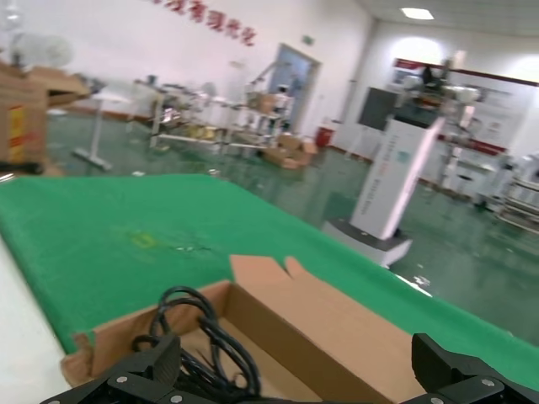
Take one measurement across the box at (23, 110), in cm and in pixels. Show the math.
Actual size ≈ 35.8 cm
Endpoints: (23, 79), (23, 162)
Size in pixels = 162 - 79 = 83 px
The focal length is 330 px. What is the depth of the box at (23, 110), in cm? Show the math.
Distance from the camera = focal length · actual size / size in pixels = 330 · 35.8 / 83 = 142.3 cm
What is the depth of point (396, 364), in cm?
41.5
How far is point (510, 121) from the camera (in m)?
5.415
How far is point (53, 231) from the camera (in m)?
0.504
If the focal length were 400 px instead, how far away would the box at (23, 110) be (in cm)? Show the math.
Distance from the camera = focal length · actual size / size in pixels = 400 · 35.8 / 83 = 172.5 cm
